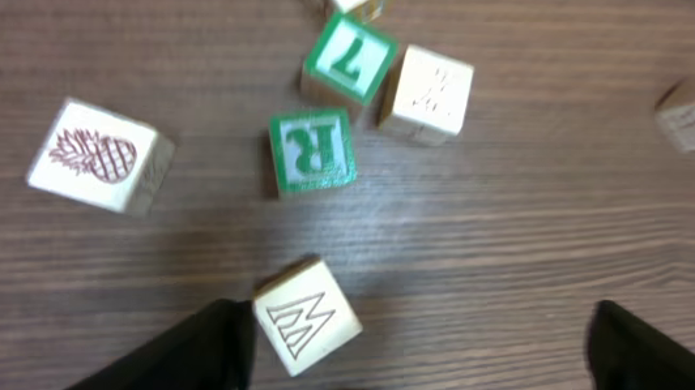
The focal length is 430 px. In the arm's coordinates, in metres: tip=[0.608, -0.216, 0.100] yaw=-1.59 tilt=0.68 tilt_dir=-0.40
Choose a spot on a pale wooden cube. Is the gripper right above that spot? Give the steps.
Pale wooden cube: pixel (306, 316)
Where the gripper would land: (348, 292)
Error right in the image ≈ -0.016 m
Error up in the image ≈ -0.008 m
Image right, in the arm's axes = (cos(yaw), sin(yaw)) = (cos(-1.59), sin(-1.59)) = (-0.019, -1.000)
Image up, in the arm's axes = (-sin(yaw), cos(yaw)) = (1.000, -0.019)
Move = error right · image right + error up · image up = -0.016 · (-0.019, -1.000) + (-0.008) · (1.000, -0.019) = (-0.008, 0.016) m
Goal = tip + move = (0.608, -0.216) + (-0.008, 0.016) = (0.600, -0.200) m
Length of the move = √((-0.008)² + 0.016²) = 0.018 m
Lined up (within 0.02 m)? 0.018 < 0.02, so yes
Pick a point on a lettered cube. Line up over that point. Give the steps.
Lettered cube: pixel (103, 161)
Where the gripper would land: (348, 292)
Error right in the image ≈ -0.085 m
Error up in the image ≈ 0.043 m
Image right, in the arm's axes = (cos(yaw), sin(yaw)) = (cos(-1.59), sin(-1.59)) = (-0.019, -1.000)
Image up, in the arm's axes = (-sin(yaw), cos(yaw)) = (1.000, -0.019)
Move = error right · image right + error up · image up = -0.085 · (-0.019, -1.000) + 0.043 · (1.000, -0.019) = (0.045, 0.084) m
Goal = tip + move = (0.608, -0.216) + (0.045, 0.084) = (0.653, -0.132) m
Length of the move = √(0.045² + 0.084²) = 0.095 m
Lined up before moving (within 0.02 m)? 0.095 ≥ 0.02, so no
